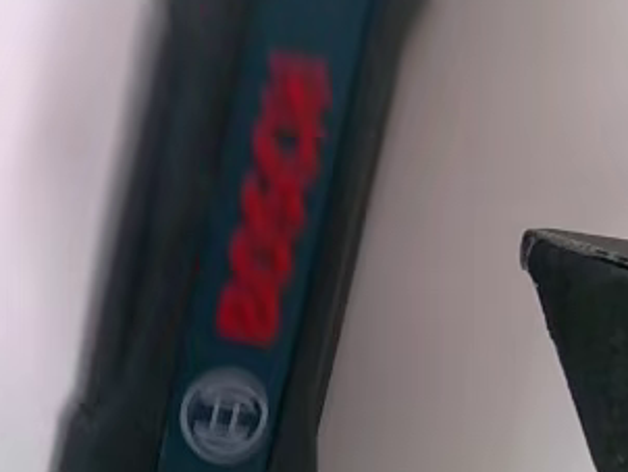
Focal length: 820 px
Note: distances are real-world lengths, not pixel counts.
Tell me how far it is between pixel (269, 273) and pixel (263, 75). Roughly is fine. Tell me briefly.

Taking depth into account, pixel (269, 273) and pixel (263, 75) are 1in apart.

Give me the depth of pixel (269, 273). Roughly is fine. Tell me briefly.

In this image, the depth of pixel (269, 273) is roughly 4in.

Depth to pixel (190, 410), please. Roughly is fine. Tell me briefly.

Along the camera's viewing axis, pixel (190, 410) is 4in out.

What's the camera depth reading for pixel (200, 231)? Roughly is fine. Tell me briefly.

The estimated depth of pixel (200, 231) from the camera is 4in.

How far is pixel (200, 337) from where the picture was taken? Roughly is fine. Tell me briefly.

Pixel (200, 337) sits 4in from the camera.

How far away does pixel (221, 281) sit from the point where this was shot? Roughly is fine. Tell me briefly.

The picture puts pixel (221, 281) at a depth of 4in.

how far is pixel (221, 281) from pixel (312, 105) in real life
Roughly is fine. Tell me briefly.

Going straight from pixel (312, 105) to pixel (221, 281) covers 1in.

